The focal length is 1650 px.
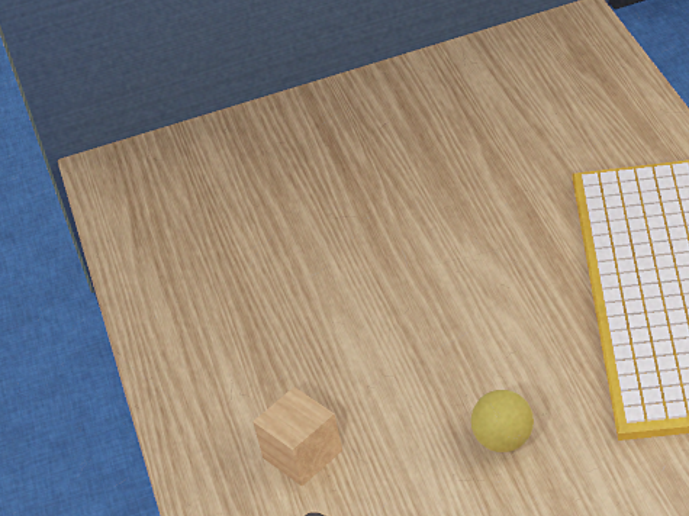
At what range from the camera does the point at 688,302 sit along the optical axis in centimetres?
158.4

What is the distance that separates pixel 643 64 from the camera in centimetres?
187.9

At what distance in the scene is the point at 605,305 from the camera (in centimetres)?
159.8

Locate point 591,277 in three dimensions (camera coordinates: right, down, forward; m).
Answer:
(0.244, 0.019, 1.632)

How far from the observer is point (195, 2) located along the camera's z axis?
1.823 meters

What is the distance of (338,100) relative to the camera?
1910mm

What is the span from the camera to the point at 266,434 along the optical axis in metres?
1.500

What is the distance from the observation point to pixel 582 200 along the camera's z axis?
1711 mm

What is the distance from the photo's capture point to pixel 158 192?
6.030 ft

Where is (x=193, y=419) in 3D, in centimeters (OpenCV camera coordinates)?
(-14.5, 15.6, 158.9)

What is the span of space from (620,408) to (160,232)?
1.829 feet
